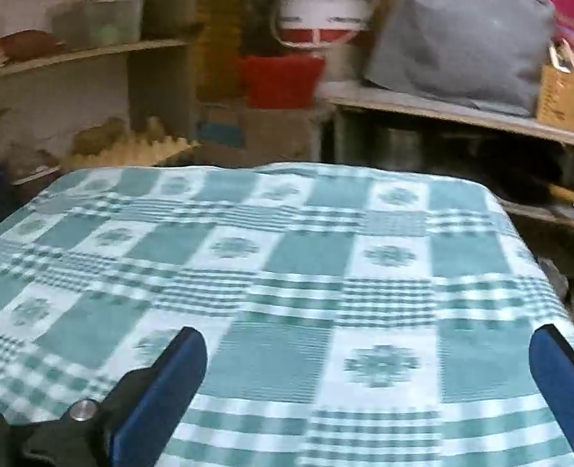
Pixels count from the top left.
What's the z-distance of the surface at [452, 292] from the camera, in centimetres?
32.3 cm.
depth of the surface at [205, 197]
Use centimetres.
Depth: 53.5 cm.
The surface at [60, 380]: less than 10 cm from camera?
Nope
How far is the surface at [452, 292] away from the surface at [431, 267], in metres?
0.044 m
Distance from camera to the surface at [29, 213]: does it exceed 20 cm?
Yep
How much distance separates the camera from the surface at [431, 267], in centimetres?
Approximately 36.3 cm.
